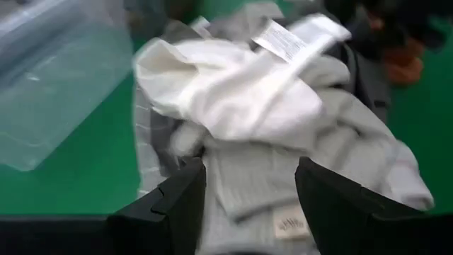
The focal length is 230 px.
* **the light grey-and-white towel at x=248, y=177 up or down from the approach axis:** down
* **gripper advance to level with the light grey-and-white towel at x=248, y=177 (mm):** 87
